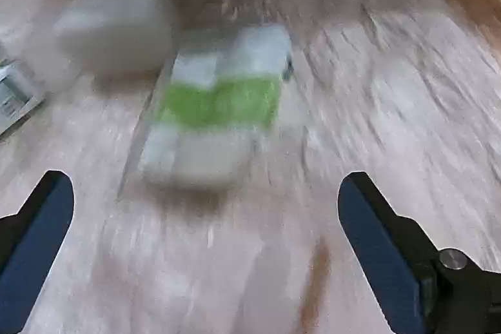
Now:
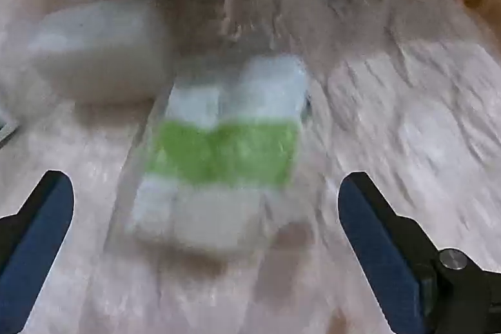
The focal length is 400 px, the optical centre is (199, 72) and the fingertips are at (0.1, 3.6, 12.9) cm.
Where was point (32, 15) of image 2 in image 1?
[55, 8]
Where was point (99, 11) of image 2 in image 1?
out of view
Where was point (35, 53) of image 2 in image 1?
[60, 33]
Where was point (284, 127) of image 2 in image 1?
[268, 81]
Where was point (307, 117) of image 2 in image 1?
[289, 74]
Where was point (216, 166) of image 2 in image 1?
[213, 116]
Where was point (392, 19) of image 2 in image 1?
out of view
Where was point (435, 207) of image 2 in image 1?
[404, 151]
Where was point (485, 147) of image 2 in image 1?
[449, 99]
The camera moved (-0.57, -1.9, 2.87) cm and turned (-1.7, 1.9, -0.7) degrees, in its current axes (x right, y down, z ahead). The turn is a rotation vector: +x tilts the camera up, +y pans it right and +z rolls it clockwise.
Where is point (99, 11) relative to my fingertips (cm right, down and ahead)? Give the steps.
Match in image 1: out of view, so can't triangulate
Depth by eye ≈ 15.7 cm
Right of the camera ≈ -4.1 cm
Down from the camera ≈ -2.5 cm
From the fingertips = (right, down, depth) - fingertips = (-4.1, -2.5, 15.7) - (0.1, 3.6, 12.9) = (-4.2, -6.1, 2.8) cm
Between the fingers? no
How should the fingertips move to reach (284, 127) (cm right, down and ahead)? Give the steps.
Match in image 1: (268, 81)
Lens distortion: small
Corrected for the turn = (268, 81) rotated by (1.7, -1.9, 0.7) degrees = (254, 70)
Disparity in y = 70 - 127 = -57 px
Pixels from centre = 70 - 72 = -2 px
Depth = (focal length × move down - pixels from centre × move ahead) / disparity = (400 × (-1.9) - (-2) × 2.87) / (-57) = (-760 - (-5.74)) / (-57) = -754.26 / (-57) = 13.2 cm
Right of the camera = (x - centre x) × depth / focal length = (284 - 199) × 13.2 / 400 = 2.8 cm
Down from the camera = (y - centre y) × depth / focal length = (127 - 72) × 13.2 / 400 = 1.8 cm
From the fingertips = (right, down, depth) - fingertips = (2.8, 1.8, 13.2) - (0.1, 3.6, 12.9) = (2.7, -1.8, 0.3) cm
Between the fingers? maybe
